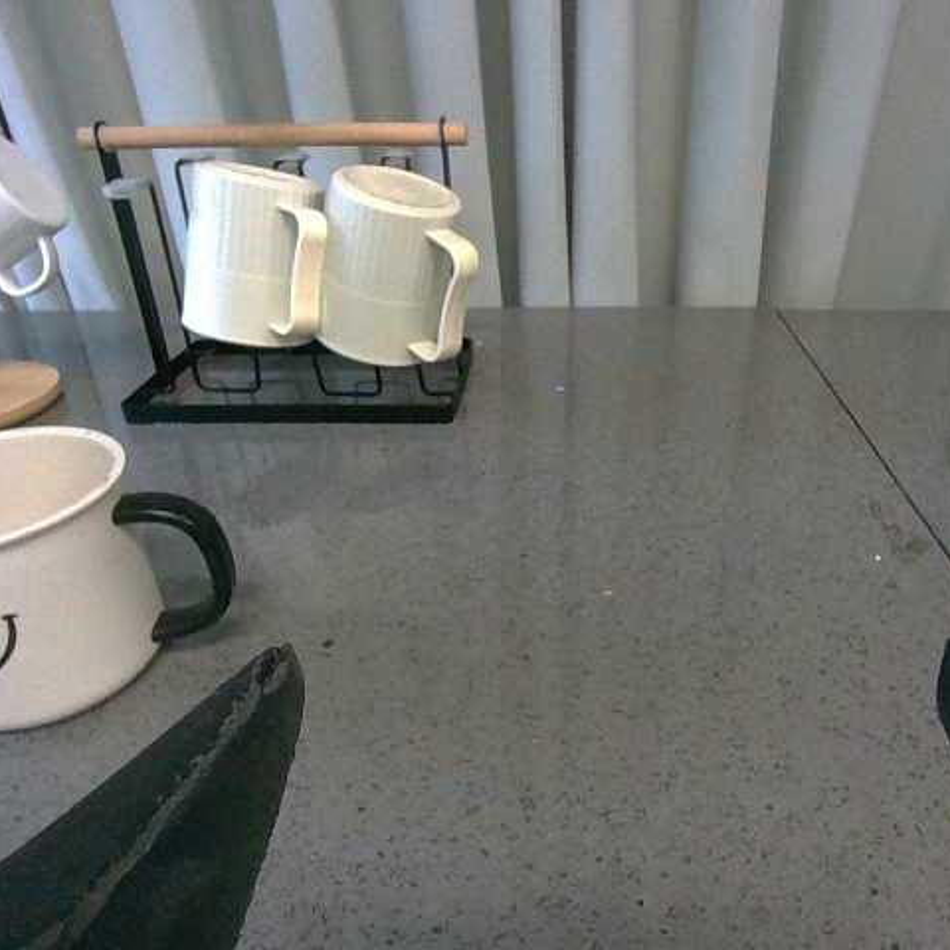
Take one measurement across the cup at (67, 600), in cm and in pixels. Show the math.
Real size ≈ 11.2 cm
Edge pixels: (67, 428), (67, 715)
Size in pixels = 715 - 428 = 287 px
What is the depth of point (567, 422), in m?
0.51
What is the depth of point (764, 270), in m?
0.72
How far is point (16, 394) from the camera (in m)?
0.53
